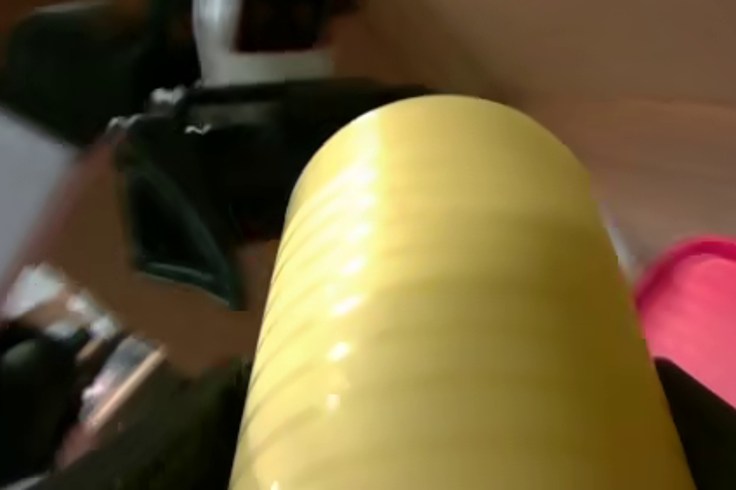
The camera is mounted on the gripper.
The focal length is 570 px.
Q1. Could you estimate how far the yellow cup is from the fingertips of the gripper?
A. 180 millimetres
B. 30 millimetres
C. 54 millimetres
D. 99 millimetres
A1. B

